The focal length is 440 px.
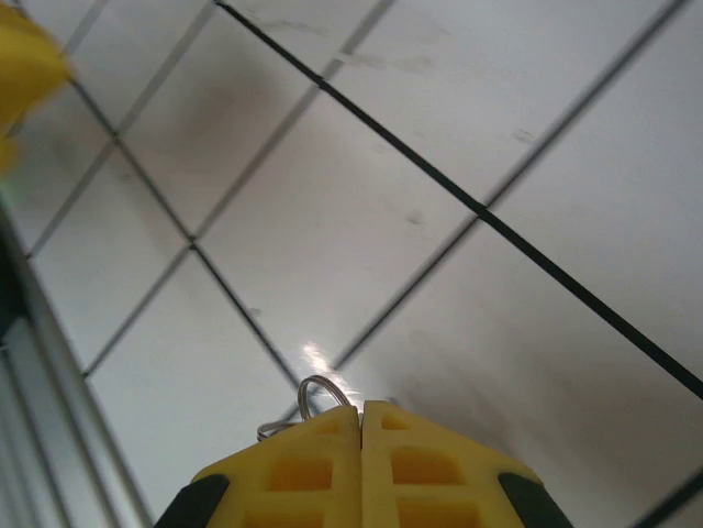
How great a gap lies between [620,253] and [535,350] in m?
0.041

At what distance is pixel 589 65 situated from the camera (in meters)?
0.152

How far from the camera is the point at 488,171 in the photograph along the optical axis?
0.161 metres

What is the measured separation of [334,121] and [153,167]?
0.114 meters

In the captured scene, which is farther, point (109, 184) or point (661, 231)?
point (109, 184)

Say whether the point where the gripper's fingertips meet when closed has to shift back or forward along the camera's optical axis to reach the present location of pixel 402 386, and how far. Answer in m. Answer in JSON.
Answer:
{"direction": "forward", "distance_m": 0.067}

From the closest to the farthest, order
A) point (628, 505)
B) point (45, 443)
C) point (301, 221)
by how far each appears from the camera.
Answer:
point (628, 505) → point (301, 221) → point (45, 443)

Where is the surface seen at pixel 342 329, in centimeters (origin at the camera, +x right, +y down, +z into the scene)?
(-0.4, 2.4, 17.5)

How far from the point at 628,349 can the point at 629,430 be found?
0.024 m

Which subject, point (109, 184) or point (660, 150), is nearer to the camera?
point (660, 150)

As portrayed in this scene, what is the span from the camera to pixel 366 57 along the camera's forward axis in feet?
0.632

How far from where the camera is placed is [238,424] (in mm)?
188

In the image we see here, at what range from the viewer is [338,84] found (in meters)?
0.197

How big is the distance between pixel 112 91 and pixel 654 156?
0.291 m

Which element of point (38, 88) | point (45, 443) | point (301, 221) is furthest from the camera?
point (45, 443)

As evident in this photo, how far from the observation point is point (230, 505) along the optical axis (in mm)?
57

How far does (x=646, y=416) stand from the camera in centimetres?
12.8

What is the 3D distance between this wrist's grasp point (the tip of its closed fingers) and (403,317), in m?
0.076

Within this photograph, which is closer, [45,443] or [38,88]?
[38,88]

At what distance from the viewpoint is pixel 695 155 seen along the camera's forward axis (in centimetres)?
13.4

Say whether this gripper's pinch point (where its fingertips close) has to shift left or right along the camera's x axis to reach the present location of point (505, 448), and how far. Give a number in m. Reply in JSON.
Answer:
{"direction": "right", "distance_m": 0.049}

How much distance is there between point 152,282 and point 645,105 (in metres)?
0.226

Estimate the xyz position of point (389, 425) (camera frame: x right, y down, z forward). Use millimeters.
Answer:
(7, 29, 81)

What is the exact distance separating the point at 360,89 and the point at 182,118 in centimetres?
10.8

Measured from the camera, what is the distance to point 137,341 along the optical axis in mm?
223

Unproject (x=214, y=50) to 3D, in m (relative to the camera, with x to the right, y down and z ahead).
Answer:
(-0.075, -0.120, 0.237)

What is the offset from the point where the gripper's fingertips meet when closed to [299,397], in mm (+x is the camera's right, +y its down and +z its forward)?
(-23, 18, 84)
